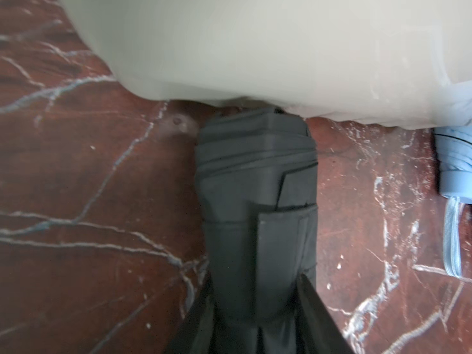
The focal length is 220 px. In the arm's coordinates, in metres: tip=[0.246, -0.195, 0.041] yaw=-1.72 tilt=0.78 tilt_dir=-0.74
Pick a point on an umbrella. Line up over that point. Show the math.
Umbrella: pixel (257, 310)
Going straight down, the gripper lands at: (256, 282)
Gap right in the image ~ -0.011 m
Gap up in the image ~ 0.000 m
Image right, in the arm's axes = (cos(yaw), sin(yaw)) = (cos(-1.72), sin(-1.72)) = (-0.149, -0.989)
Image up, in the arm's axes = (-sin(yaw), cos(yaw)) = (0.989, -0.149)
Move = gap right * image right + gap up * image up = -0.011 * (-0.149, -0.989) + 0.000 * (0.989, -0.149) = (0.002, 0.011) m
New position = tip + move = (0.246, -0.195) + (0.002, 0.011) = (0.248, -0.184) m
Length of the move = sqrt(0.002**2 + 0.011**2) = 0.011 m
Lined up before moving (within 0.02 m)? 0.011 < 0.02, so yes
